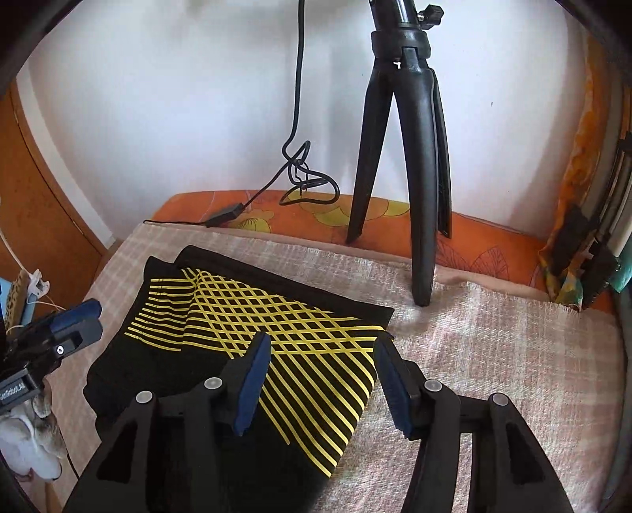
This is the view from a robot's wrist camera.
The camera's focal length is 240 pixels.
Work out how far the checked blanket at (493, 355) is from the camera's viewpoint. 13.0 cm
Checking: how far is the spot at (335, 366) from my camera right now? 14.3 cm
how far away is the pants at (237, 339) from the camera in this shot 16.5 cm
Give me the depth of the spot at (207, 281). 20.2 cm
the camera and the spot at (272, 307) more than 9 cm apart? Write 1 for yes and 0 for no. 1
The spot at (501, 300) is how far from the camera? 15.2 cm
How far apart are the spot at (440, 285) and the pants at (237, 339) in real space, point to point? 15.7 cm
